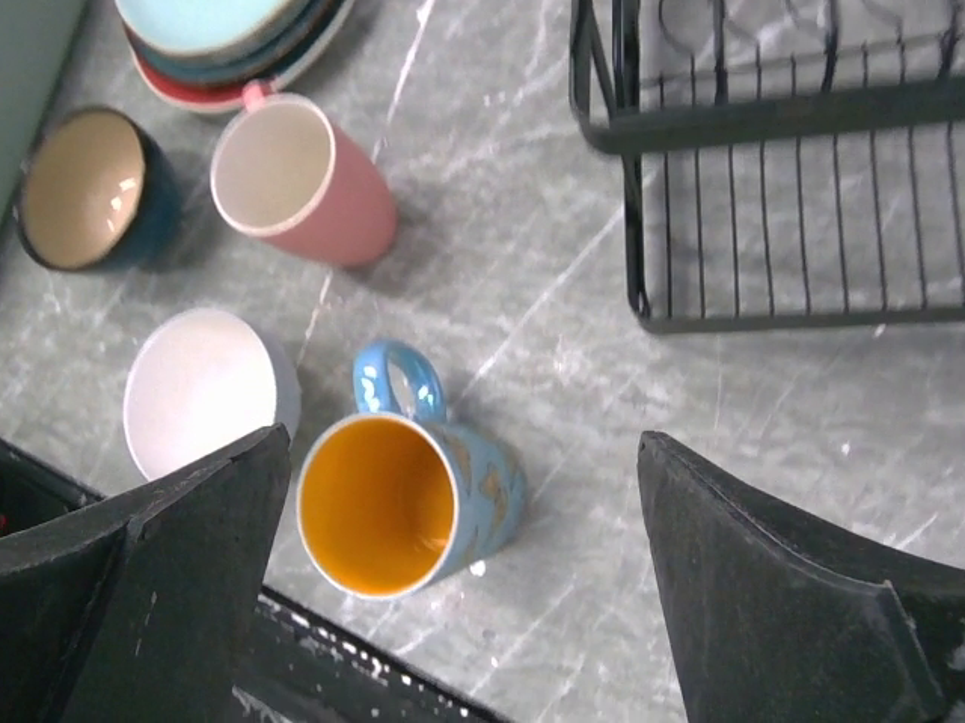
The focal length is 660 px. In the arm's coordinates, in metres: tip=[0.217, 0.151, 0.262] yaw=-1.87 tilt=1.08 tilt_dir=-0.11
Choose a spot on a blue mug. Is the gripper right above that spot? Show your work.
Blue mug: at (400, 497)
Where the gripper would land: (623, 462)
Gap right in the picture ≈ -0.126 m
Gap up in the picture ≈ -0.020 m
Picture right, in the arm's axes = (cos(yaw), sin(yaw)) = (cos(-1.87), sin(-1.87)) = (-0.295, -0.956)
Picture up, in the arm's axes = (-sin(yaw), cos(yaw)) = (0.956, -0.295)
Move = gap right * picture right + gap up * picture up = -0.126 * (-0.295, -0.956) + (-0.020) * (0.956, -0.295) = (0.018, 0.126) m
New position = tip + move = (0.217, 0.151) + (0.018, 0.126) = (0.235, 0.277) m
Length of the move = sqrt(0.018^2 + 0.126^2) = 0.127 m
Lined up (within 0.02 m)? 0.127 >= 0.02, so no
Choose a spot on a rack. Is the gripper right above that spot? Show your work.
Rack: at (845, 196)
Where the gripper would land: (623, 462)
Gap right in the picture ≈ 0.128 m
Gap up in the picture ≈ 0.145 m
Picture right, in the arm's axes = (cos(yaw), sin(yaw)) = (cos(-1.87), sin(-1.87)) = (-0.295, -0.956)
Picture up, in the arm's axes = (-sin(yaw), cos(yaw)) = (0.956, -0.295)
Move = gap right * picture right + gap up * picture up = 0.128 * (-0.295, -0.956) + 0.145 * (0.956, -0.295) = (0.101, -0.165) m
New position = tip + move = (0.217, 0.151) + (0.101, -0.165) = (0.318, -0.014) m
Length of the move = sqrt(0.101^2 + (-0.165)^2) = 0.193 m
Lined up (within 0.02 m)? 0.193 >= 0.02, so no
